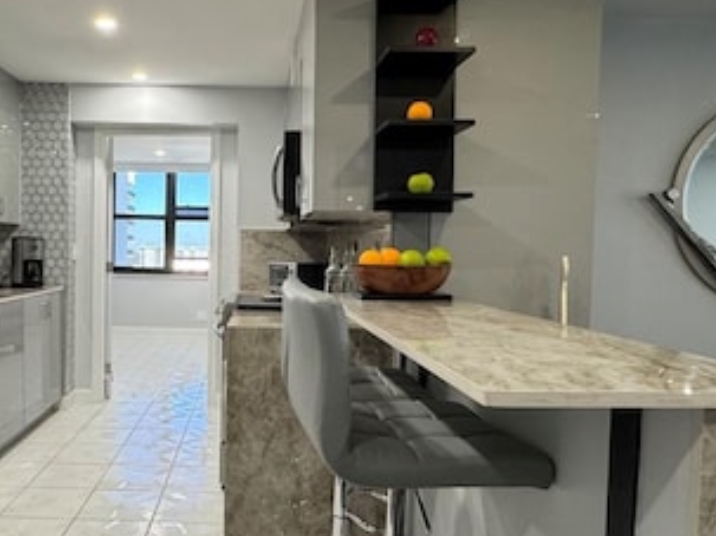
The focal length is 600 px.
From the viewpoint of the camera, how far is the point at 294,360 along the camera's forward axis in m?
1.31

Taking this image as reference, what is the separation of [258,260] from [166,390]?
7.07 feet

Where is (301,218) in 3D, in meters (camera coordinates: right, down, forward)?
(-0.34, -0.26, 3.20)

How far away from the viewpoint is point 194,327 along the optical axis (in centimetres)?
883

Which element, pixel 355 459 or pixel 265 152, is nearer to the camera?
pixel 355 459

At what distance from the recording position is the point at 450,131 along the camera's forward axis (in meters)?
2.62

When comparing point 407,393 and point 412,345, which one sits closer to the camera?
point 412,345

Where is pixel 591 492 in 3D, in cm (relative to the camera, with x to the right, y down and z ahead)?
(38, 38, 111)

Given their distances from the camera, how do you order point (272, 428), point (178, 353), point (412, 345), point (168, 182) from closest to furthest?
point (412, 345)
point (272, 428)
point (178, 353)
point (168, 182)

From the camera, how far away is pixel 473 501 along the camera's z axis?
1643mm

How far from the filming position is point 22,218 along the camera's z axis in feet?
14.1

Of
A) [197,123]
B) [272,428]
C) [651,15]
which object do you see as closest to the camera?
[272,428]

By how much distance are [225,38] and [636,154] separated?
242cm

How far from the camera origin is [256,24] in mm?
3323

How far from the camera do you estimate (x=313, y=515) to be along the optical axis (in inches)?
96.2

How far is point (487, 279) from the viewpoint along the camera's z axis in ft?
8.97

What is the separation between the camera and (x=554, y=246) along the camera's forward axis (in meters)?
2.78

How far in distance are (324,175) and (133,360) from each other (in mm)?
4787

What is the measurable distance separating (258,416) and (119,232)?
7.18m

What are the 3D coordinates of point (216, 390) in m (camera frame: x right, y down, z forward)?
(-1.12, 0.94, 4.45)

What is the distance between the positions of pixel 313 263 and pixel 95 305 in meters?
2.05

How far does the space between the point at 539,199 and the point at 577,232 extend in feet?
0.71

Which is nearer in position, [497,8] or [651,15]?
[497,8]
